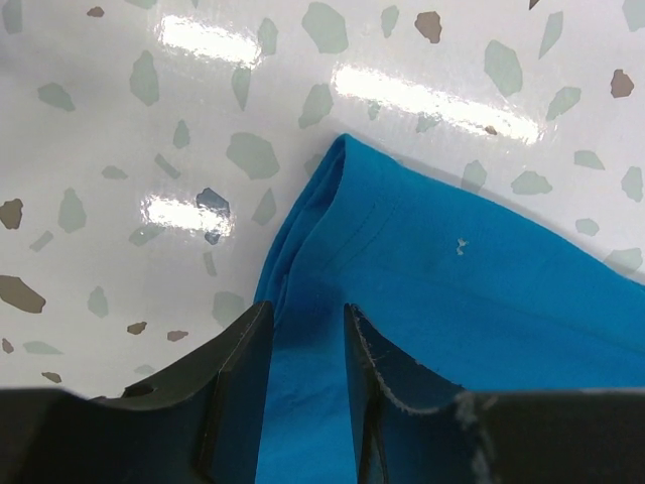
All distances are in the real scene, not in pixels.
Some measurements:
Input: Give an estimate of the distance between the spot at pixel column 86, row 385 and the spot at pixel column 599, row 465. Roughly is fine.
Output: 20 cm
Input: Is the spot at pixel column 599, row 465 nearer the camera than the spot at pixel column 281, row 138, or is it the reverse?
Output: the spot at pixel column 599, row 465
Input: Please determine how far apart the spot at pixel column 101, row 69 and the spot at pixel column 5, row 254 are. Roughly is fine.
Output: 8 cm
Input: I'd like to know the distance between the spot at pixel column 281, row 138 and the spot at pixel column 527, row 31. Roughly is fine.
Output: 10 cm
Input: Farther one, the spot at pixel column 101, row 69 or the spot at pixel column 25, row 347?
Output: the spot at pixel column 25, row 347
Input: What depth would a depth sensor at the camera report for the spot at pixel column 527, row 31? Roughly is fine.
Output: 14 cm
